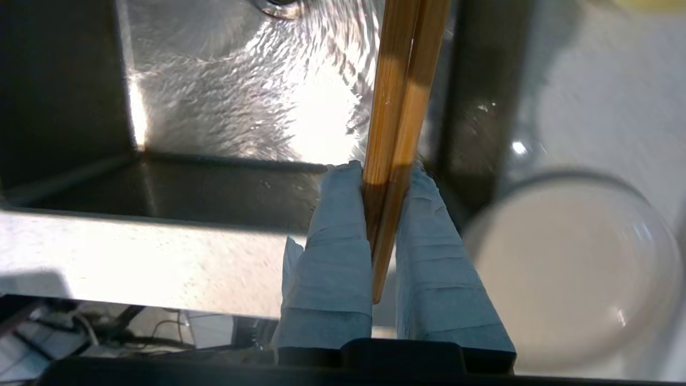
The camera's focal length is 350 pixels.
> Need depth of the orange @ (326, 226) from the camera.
Not found.
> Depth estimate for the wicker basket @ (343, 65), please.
Can't see any wicker basket.
> Please tell me the depth of point (292, 104) as seen from the camera.
51.5 centimeters.
> I need to know which of point (81, 328) and point (107, 32) is farther from the camera.
Point (81, 328).
> Where in the image can you see the pale plate?
(568, 268)
